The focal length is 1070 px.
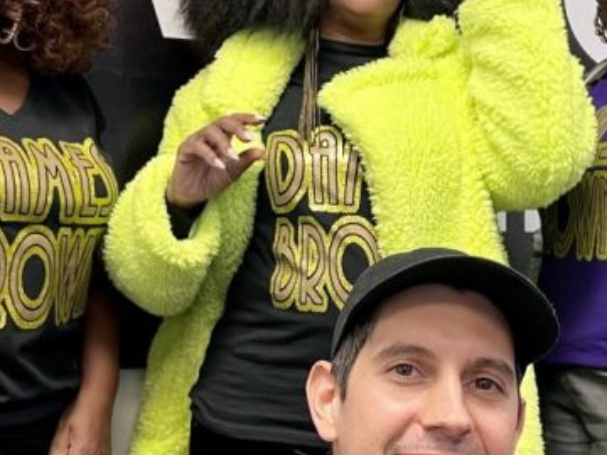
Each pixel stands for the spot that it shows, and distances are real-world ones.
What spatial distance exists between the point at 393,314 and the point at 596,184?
72 cm

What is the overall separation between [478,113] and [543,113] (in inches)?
4.7

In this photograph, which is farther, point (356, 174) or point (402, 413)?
point (356, 174)

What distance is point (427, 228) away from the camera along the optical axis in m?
1.59

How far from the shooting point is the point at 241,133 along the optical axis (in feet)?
4.96

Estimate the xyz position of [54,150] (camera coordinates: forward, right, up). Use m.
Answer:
(1.58, -0.36, 0.11)

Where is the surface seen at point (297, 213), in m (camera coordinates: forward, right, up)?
(1.63, -0.01, 0.02)

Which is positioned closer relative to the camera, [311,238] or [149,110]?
[311,238]

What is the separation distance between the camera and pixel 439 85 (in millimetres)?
1658

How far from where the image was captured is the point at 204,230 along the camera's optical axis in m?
1.60

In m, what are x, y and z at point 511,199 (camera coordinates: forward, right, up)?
(1.62, 0.32, 0.04)

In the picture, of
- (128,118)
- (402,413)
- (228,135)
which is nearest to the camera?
(402,413)

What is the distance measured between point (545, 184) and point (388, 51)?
1.16ft

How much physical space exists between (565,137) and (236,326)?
57cm

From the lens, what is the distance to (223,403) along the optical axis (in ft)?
5.31

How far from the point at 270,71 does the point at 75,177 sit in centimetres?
34

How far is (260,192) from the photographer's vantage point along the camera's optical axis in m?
1.65

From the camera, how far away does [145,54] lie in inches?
79.6

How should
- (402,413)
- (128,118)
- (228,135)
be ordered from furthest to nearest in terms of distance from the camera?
(128,118)
(228,135)
(402,413)

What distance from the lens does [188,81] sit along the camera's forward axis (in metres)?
1.99

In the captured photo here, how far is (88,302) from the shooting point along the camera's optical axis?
1.70m

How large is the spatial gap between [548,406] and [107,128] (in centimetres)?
92
